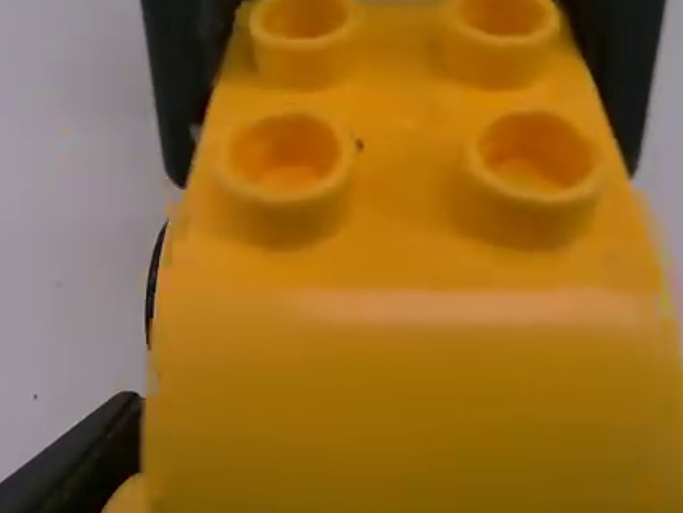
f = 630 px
- The distance from the gripper fingertips to the yellow block is what? Use inches.
- Approximately 2.4 in.
